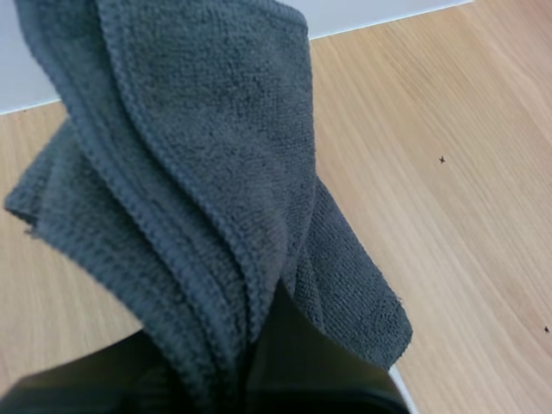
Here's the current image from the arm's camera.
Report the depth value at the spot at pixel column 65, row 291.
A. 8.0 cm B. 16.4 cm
B. 16.4 cm
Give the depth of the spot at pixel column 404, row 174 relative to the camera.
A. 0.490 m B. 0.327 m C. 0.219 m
C. 0.219 m
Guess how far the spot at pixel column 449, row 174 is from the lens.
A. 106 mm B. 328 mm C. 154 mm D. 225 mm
D. 225 mm
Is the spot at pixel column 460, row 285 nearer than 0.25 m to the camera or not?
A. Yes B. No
A. Yes
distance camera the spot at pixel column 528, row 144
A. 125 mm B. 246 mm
B. 246 mm
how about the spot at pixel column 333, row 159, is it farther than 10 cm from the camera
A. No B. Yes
B. Yes
